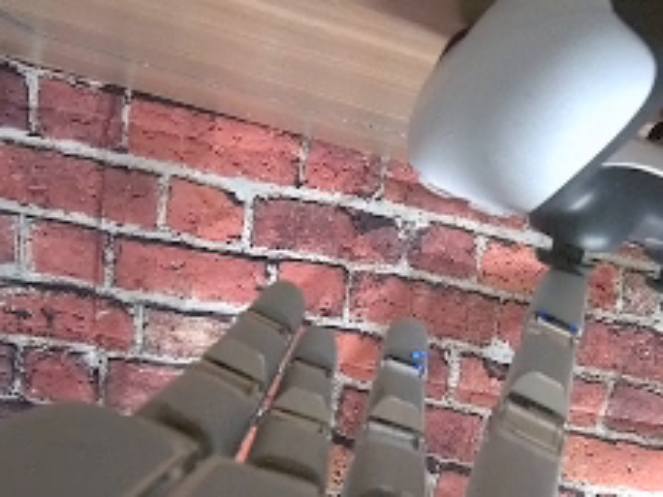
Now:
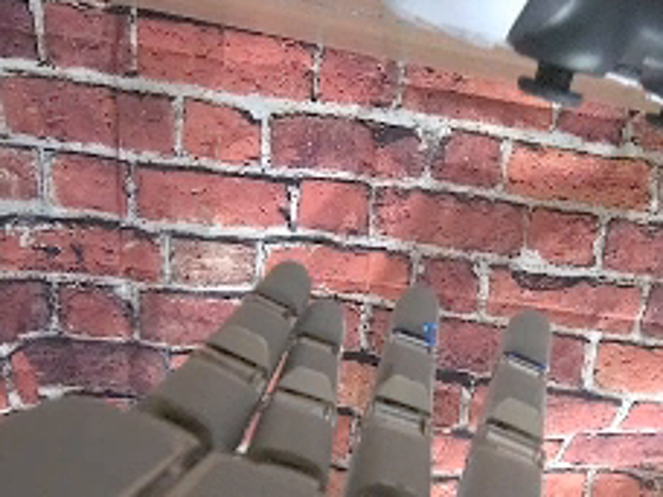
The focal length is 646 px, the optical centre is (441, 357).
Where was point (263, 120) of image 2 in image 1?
[247, 202]
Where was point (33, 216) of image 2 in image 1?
[7, 279]
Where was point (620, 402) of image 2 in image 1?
[583, 494]
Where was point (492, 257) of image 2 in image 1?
[463, 345]
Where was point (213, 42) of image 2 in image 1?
[204, 126]
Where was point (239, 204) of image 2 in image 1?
[217, 280]
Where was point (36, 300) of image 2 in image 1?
[0, 363]
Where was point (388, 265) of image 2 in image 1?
[360, 347]
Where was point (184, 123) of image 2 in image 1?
[169, 200]
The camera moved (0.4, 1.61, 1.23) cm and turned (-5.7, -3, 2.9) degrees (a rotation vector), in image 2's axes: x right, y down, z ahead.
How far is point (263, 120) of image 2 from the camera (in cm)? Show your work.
Same point in image 1: (247, 202)
Lens distortion: small, but non-square pixels can throw off triangulation
Depth by eye ~ 72.9 cm
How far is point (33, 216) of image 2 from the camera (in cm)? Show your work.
Same point in image 1: (7, 279)
Lens distortion: small, but non-square pixels can throw off triangulation
Depth by eye ~ 73.4 cm
